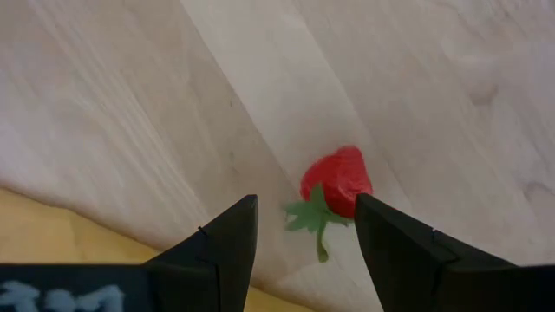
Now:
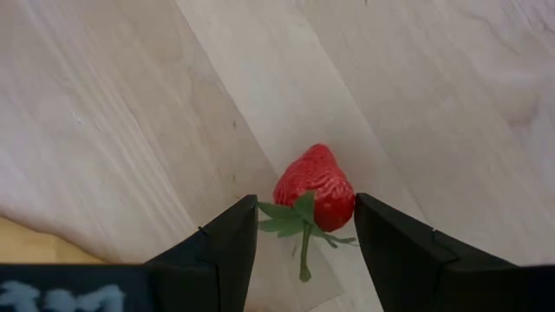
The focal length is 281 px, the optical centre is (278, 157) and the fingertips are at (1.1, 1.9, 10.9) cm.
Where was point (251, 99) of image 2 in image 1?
[247, 82]
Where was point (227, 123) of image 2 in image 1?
[224, 103]
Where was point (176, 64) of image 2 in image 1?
[176, 50]
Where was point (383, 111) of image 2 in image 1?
[366, 94]
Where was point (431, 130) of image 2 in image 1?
[408, 110]
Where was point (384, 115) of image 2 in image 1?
[367, 98]
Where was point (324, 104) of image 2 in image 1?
[314, 88]
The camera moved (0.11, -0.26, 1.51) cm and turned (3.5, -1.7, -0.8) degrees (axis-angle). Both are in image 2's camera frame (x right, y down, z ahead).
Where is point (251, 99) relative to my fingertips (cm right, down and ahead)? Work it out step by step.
In image 1: (247, 82)
Lens distortion: small
Without the rotation = (247, 82) rotated by (-3.5, 1.7, 0.8) degrees = (257, 100)
Disparity in x = 257 - 251 = 6 px, too small to triangulate
Estimated depth ≈ 13.0 cm
Right of the camera = (x - centre x) * depth / focal length = (251 - 278) * 13.0 / 281 = -1.2 cm
Down from the camera = (y - centre y) * depth / focal length = (99 - 157) * 13.0 / 281 = -2.7 cm
Offset = (right, down, depth) - fingertips = (-1.2, -2.7, 13.0) - (1.1, 1.9, 10.9) = (-2.3, -4.6, 2.1) cm
Is that point where the fingertips would close? no
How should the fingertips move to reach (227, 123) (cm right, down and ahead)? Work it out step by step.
In image 1: (224, 103)
Lens distortion: small
Without the rotation = (224, 103) rotated by (-3.5, 1.7, 0.8) degrees = (234, 120)
Disparity in x = 234 - 227 = 7 px, too small to triangulate
Estimated depth ≈ 13.2 cm
Right of the camera = (x - centre x) * depth / focal length = (227 - 278) * 13.2 / 281 = -2.4 cm
Down from the camera = (y - centre y) * depth / focal length = (123 - 157) * 13.2 / 281 = -1.6 cm
Offset = (right, down, depth) - fingertips = (-2.4, -1.6, 13.2) - (1.1, 1.9, 10.9) = (-3.5, -3.5, 2.3) cm
Is that point where the fingertips would close? no
